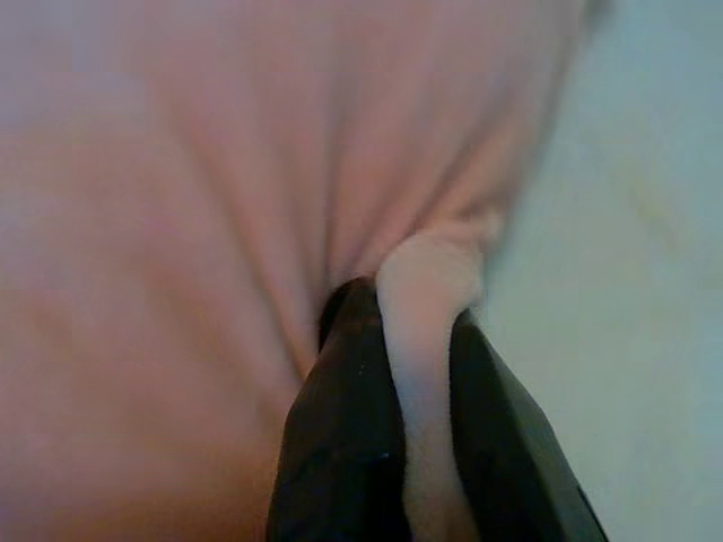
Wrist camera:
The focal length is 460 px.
**Depth of the point at (x=468, y=234) from the viewer?**
The camera is 10.0 centimetres from the point at (x=468, y=234).

**please estimate depth for the point at (x=354, y=172)**
Close to 9.3 centimetres.

**I'm trying to tell which is farther from the camera, the point at (x=432, y=405) or the point at (x=468, y=154).**
the point at (x=468, y=154)

**Which is the closer of the two, the point at (x=472, y=175) or the point at (x=445, y=293)?**
The point at (x=445, y=293) is nearer the lens.

**What's the depth of the point at (x=332, y=130) in this frame?**
About 9.4 centimetres from the camera.

**What is the distance between the point at (x=432, y=405) and the point at (x=472, y=175), measured point to point?**
Straight line: 5.9 centimetres.

